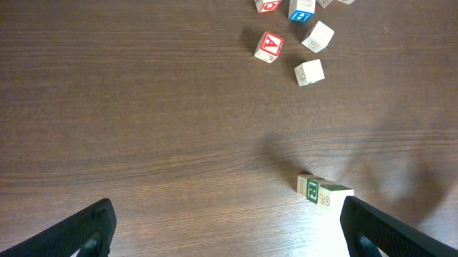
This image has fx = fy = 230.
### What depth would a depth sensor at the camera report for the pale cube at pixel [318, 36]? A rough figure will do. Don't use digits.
Fourteen inches

